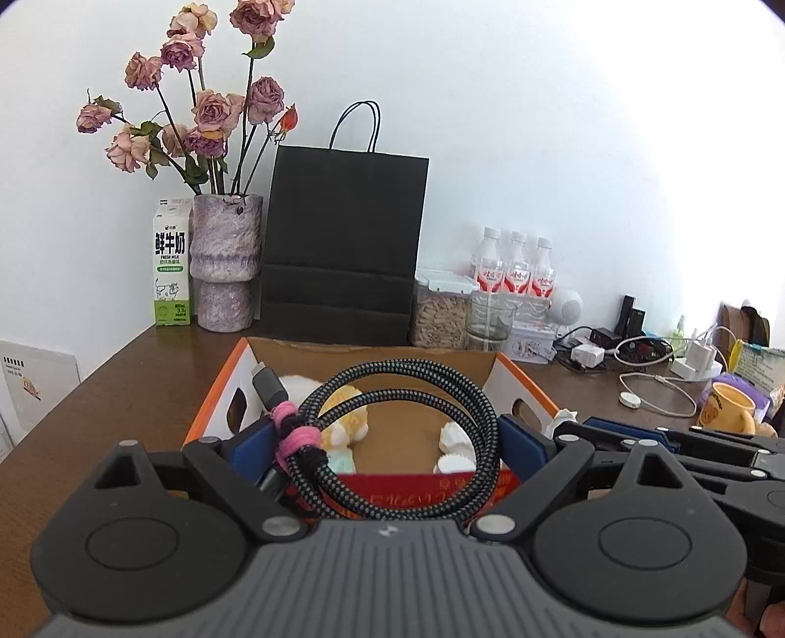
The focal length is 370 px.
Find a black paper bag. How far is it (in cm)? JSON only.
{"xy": [344, 216], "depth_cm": 57.3}
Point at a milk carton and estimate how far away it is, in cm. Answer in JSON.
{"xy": [172, 216], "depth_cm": 55.2}
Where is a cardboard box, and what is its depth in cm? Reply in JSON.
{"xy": [402, 441], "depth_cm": 38.7}
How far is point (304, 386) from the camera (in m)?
0.371
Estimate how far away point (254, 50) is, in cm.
35.5
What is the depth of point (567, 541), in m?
0.050
